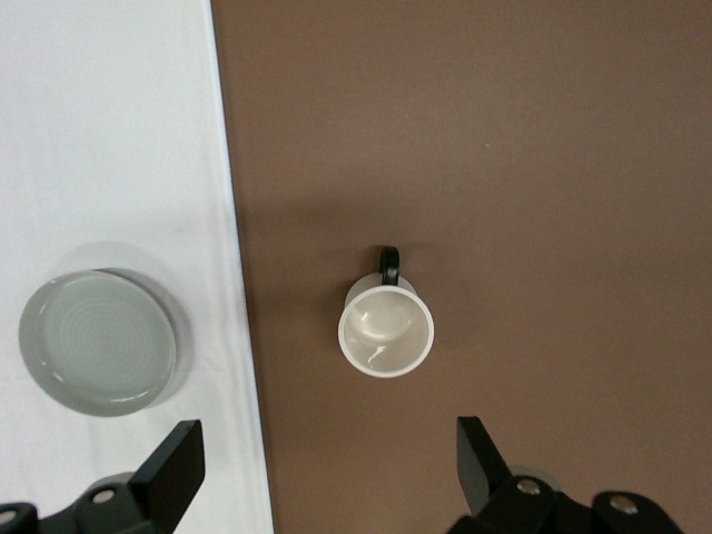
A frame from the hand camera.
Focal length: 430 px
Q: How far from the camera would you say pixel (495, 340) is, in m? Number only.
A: 0.514
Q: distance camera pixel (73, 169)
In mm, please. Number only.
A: 478
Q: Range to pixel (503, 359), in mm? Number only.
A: 519
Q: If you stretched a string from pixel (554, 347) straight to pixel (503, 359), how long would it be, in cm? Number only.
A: 6.2
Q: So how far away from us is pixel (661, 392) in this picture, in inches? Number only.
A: 20.6
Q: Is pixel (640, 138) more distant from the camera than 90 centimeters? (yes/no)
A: No
